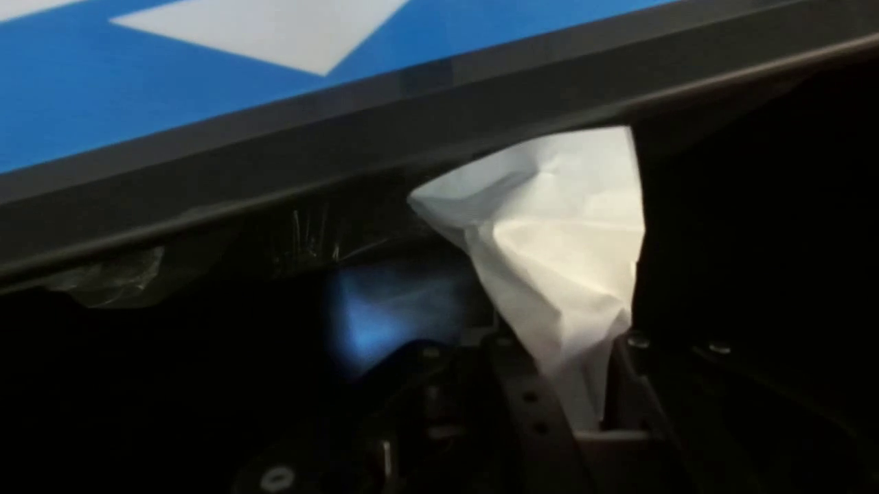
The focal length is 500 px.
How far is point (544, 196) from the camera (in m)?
0.127
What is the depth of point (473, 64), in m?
0.122
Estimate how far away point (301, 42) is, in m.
0.123
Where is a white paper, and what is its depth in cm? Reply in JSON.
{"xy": [535, 206], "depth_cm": 12.6}
